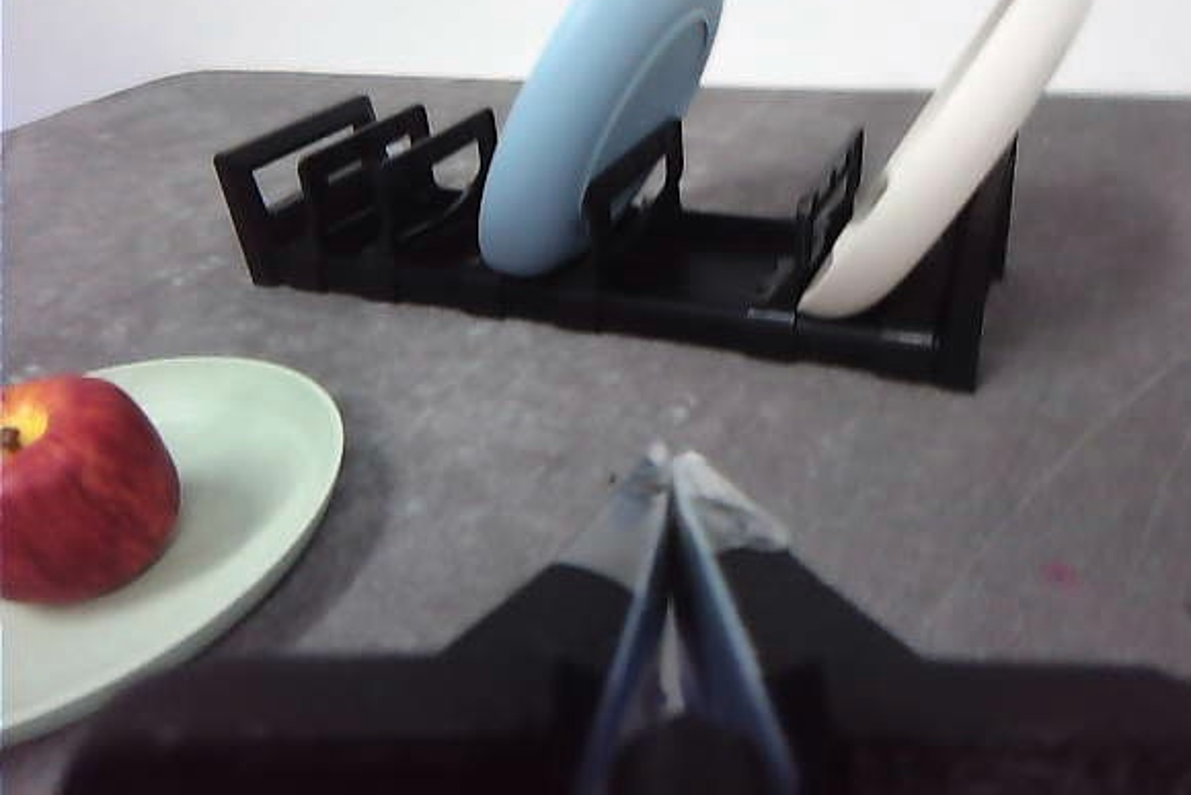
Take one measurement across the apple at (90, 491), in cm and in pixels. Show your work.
Actual size ≈ 7.3 cm
Endpoints: (90, 376), (90, 598)
Apparent size = 598 − 376 = 222 px
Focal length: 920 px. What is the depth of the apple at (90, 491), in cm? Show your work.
Depth = focal length × actual size ÷ apparent size = 920 × 7.3 ÷ 222 = 30.3 cm
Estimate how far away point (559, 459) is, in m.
0.372
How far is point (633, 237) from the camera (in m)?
0.499
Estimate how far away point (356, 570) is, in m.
0.326
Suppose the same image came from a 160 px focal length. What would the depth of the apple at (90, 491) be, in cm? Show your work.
Depth = focal length × actual size ÷ apparent size = 160 × 7.3 ÷ 222 = 5.3 cm
